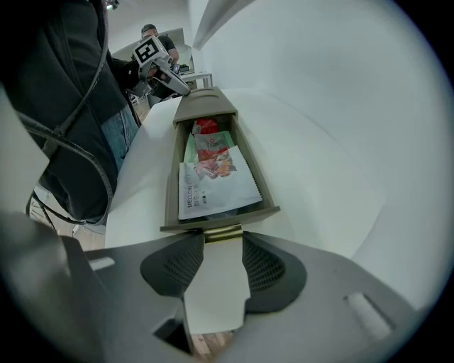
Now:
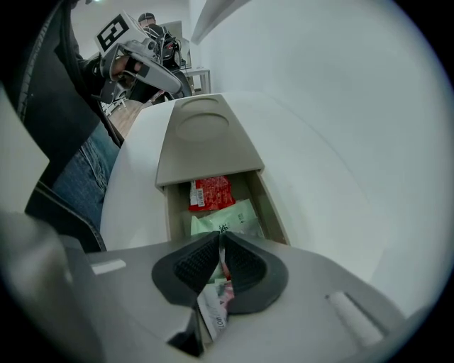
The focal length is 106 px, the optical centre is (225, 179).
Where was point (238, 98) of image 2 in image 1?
[233, 92]
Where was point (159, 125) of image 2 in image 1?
[170, 112]
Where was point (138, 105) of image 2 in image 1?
[145, 110]
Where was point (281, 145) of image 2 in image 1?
[264, 117]
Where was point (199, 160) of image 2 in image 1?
[199, 111]
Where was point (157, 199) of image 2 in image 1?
[168, 149]
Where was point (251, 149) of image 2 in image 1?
[230, 105]
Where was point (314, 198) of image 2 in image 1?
[289, 146]
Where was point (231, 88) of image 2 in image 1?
[231, 88]
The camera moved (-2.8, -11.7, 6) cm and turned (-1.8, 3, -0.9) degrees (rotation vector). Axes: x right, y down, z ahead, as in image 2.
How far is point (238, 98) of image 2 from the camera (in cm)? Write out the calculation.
In image 1: (233, 92)
Lens distortion: too large to triangulate
Estimated depth ≈ 38.2 cm
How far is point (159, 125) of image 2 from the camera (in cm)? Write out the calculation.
In image 1: (170, 112)
Lens distortion: too large to triangulate
Estimated depth ≈ 28.0 cm
